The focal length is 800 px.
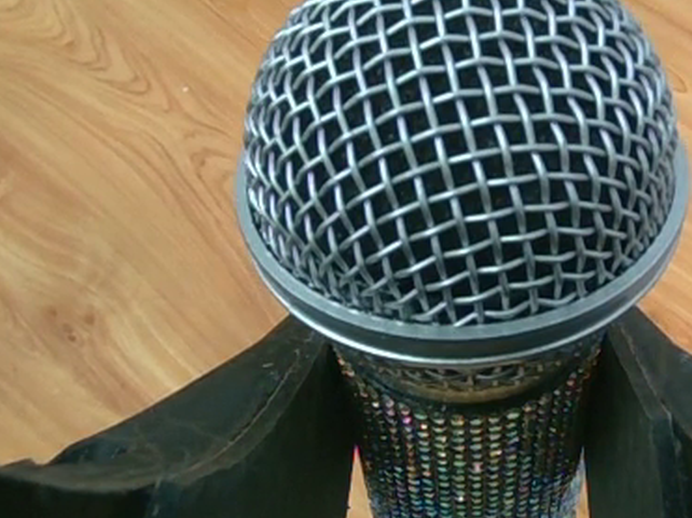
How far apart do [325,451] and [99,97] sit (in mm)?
378

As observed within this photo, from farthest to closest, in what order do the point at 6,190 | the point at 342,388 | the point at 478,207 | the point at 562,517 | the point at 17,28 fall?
the point at 17,28
the point at 6,190
the point at 562,517
the point at 342,388
the point at 478,207

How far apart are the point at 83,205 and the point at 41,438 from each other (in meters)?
0.112

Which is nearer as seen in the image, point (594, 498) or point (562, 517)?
point (594, 498)

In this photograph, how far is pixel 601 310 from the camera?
0.081 m

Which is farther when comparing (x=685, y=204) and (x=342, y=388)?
(x=342, y=388)

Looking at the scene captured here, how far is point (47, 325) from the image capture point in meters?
0.403

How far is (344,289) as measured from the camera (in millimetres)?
85

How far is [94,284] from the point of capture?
1.334 ft

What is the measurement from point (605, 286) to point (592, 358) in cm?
2.4

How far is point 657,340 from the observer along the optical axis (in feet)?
0.337

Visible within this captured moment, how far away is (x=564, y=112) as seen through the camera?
0.077m

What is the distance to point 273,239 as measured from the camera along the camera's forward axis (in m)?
0.090

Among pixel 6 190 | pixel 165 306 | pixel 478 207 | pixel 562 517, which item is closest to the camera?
pixel 478 207

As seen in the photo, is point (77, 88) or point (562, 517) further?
point (77, 88)

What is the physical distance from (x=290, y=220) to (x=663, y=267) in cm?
4.1

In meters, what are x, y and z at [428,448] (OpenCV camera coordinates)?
(0.012, 0.026, 0.111)

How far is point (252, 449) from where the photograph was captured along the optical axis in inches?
2.95

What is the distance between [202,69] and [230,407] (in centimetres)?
37.3

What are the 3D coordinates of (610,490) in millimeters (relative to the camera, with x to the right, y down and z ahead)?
(29, 26, 87)

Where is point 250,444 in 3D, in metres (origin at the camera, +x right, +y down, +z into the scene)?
(-0.008, 0.017, 0.077)

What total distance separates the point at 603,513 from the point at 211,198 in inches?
13.38

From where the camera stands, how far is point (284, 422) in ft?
0.281
